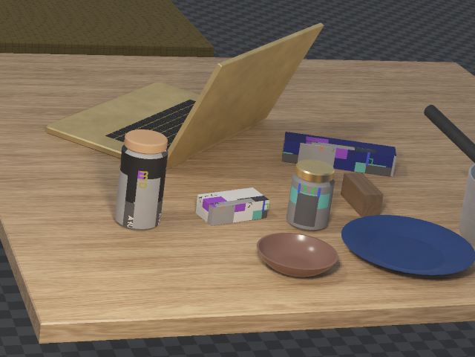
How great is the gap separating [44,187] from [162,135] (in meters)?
0.229

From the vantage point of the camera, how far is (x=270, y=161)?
2.261 metres

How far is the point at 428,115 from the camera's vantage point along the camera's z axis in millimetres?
2234

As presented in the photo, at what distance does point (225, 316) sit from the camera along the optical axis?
1.751 meters

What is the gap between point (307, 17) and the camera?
6376 millimetres

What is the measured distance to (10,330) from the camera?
11.047 ft

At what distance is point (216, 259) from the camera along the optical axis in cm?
189.4

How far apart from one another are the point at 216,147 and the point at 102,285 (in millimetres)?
560

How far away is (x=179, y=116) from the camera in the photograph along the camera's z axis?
236.9 cm

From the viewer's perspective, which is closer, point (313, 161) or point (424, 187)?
point (313, 161)

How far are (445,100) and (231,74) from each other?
2.326 feet

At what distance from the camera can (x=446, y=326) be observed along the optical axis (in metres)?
3.684

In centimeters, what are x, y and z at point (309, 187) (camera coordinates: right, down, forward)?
(10.6, 1.2, 198.8)

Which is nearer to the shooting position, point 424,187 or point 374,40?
point 424,187

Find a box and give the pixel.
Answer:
(340, 153)

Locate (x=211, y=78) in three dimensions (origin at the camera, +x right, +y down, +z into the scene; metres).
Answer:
(-0.039, -0.151, 2.057)

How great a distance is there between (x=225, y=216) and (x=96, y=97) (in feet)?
1.757

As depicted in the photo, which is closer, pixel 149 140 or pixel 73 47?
pixel 149 140
